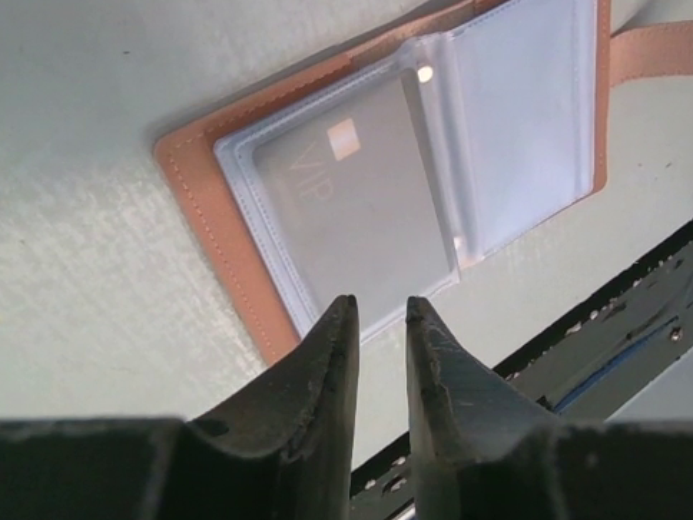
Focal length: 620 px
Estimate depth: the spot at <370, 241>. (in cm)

20.6 centimeters.

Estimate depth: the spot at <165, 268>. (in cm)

17.9 centimeters.

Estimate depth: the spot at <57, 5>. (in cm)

13.1 centimeters.

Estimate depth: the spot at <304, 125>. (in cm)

17.0 centimeters.

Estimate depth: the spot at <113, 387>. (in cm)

19.2 centimeters.

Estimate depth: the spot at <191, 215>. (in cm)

17.3 centimeters.

